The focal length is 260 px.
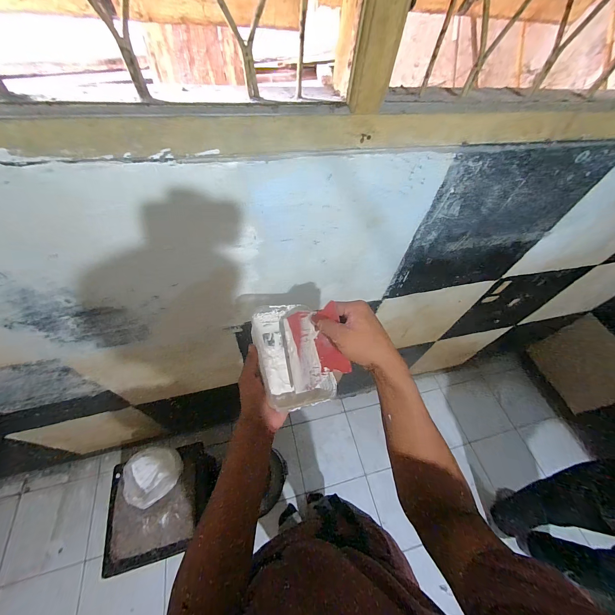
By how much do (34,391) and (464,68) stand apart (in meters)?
2.57

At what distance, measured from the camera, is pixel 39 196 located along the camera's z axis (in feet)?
1.07

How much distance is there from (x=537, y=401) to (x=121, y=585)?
7.020 feet

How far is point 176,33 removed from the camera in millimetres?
1057

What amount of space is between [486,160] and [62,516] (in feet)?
5.93

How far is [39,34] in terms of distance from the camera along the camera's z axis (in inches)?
19.01

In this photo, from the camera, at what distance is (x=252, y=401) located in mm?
401

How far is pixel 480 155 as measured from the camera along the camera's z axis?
1.432 feet

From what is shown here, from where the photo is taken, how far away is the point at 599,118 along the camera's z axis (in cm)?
43.2

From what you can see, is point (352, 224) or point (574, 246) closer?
point (352, 224)

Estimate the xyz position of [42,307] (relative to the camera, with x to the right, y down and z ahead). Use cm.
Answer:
(-45.3, 0.0, 45.2)

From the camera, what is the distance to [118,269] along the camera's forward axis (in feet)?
1.43

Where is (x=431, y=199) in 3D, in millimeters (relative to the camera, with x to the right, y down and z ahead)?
(226, -198, 483)

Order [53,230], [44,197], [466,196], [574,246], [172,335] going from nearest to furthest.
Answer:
[44,197] → [53,230] → [466,196] → [172,335] → [574,246]

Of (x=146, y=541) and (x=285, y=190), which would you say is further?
(x=146, y=541)

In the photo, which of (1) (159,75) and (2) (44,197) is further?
(1) (159,75)

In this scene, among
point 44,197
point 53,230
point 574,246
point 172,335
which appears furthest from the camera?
point 574,246

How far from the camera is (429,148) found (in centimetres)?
40.0

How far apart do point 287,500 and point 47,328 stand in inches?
44.89

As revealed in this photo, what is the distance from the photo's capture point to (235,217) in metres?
0.41

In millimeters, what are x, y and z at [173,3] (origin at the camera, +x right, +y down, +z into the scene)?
(-200, -454, 395)

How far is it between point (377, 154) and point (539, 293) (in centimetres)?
91.7

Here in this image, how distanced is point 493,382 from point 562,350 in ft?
1.29
